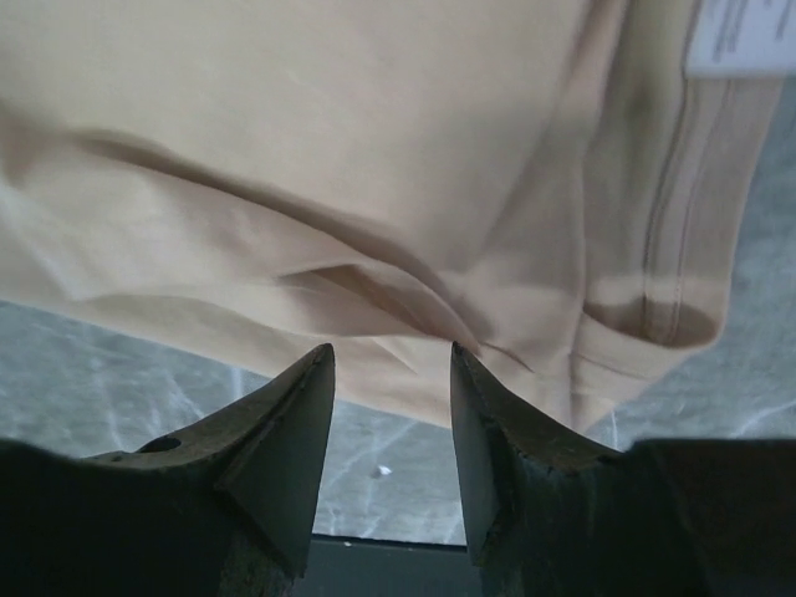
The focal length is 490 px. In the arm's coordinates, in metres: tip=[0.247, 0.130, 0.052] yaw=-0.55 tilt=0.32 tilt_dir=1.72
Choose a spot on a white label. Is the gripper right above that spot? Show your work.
White label: pixel (744, 37)
Spot straight below the gripper: (410, 302)
Offset right in the picture ≈ 0.082 m
Offset up in the picture ≈ 0.083 m
Picture right, in the arm's axes = (cos(yaw), sin(yaw)) = (cos(-0.55), sin(-0.55)) = (0.853, -0.523)
Picture up, in the arm's axes = (-sin(yaw), cos(yaw)) = (0.523, 0.853)
Move = offset right · picture right + offset up · picture up = 0.082 · (0.853, -0.523) + 0.083 · (0.523, 0.853) = (0.113, 0.028) m
Goal = tip + move = (0.247, 0.130) + (0.113, 0.028) = (0.360, 0.158) m
Length of the move = √(0.113² + 0.028²) = 0.116 m
Lined up (within 0.02 m)? 0.116 ≥ 0.02, so no
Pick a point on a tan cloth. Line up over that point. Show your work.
Tan cloth: pixel (246, 183)
Spot straight below the gripper: (410, 302)
Offset right in the picture ≈ -0.061 m
Offset up in the picture ≈ 0.034 m
Picture right, in the arm's axes = (cos(yaw), sin(yaw)) = (cos(-0.55), sin(-0.55)) = (0.853, -0.523)
Picture up, in the arm's axes = (-sin(yaw), cos(yaw)) = (0.523, 0.853)
Move = offset right · picture right + offset up · picture up = -0.061 · (0.853, -0.523) + 0.034 · (0.523, 0.853) = (-0.034, 0.061) m
Goal = tip + move = (0.247, 0.130) + (-0.034, 0.061) = (0.213, 0.191) m
Length of the move = √((-0.034)² + 0.061²) = 0.070 m
Lined up already (within 0.02 m)? 0.070 ≥ 0.02, so no
